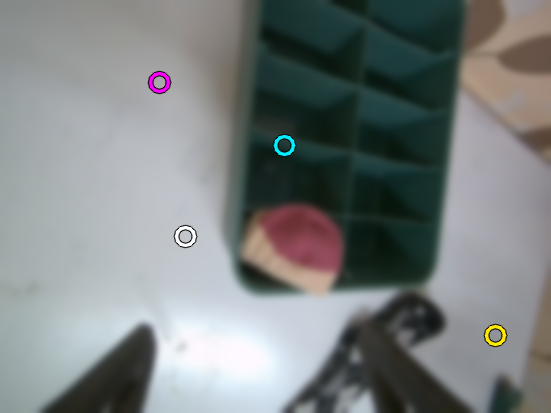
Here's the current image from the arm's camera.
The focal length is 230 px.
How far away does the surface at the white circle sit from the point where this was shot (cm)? 23.5 cm.
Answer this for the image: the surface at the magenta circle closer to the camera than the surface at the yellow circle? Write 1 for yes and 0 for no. 1
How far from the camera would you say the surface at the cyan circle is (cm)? 22.7 cm.
